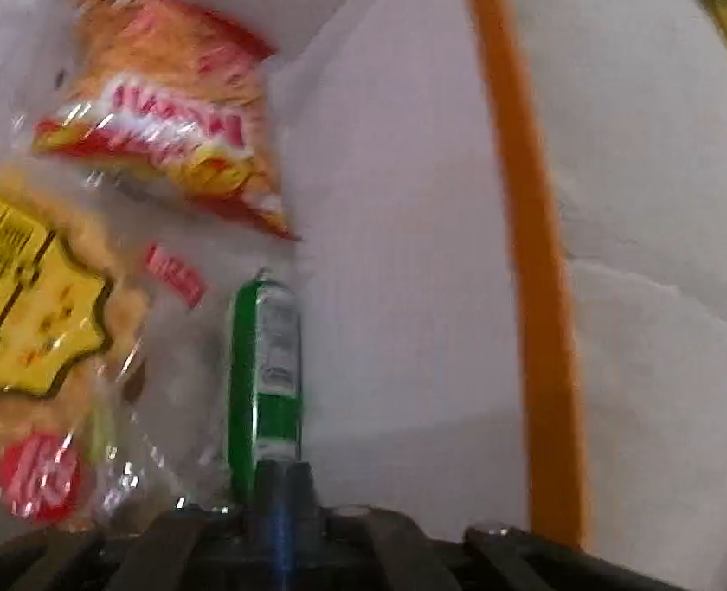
What's the z-distance of pixel (254, 144) from the camera in cm? Answer in JSON. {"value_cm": 19.2}
does the green packet seen at (266, 374) sit further than 30 centimeters away from the lens
Answer in JSON. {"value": false}
Looking at this photo, what's the depth of pixel (511, 95) in cm? Answer in JSON. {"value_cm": 14.6}
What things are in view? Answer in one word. Packages
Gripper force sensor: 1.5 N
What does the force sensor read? 1.5 N
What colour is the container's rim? Orange
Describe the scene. A white container with an orange rim holds several packaged items, including a red and yellow bag, a clear package with a yellow label, and a green and white cylindrical item. Dark gripper parts are visible along the bottom edge, and the picture is a little blurry.
